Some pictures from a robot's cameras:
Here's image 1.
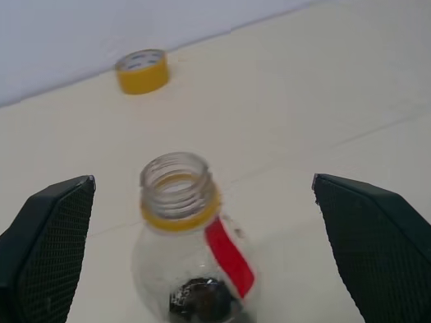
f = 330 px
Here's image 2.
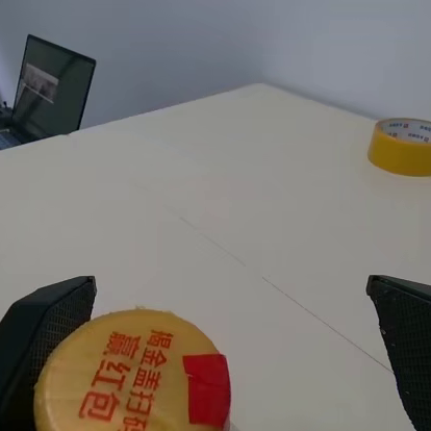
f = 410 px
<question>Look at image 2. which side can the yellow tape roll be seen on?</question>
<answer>Right</answer>
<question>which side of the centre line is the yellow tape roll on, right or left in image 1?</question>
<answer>Left</answer>
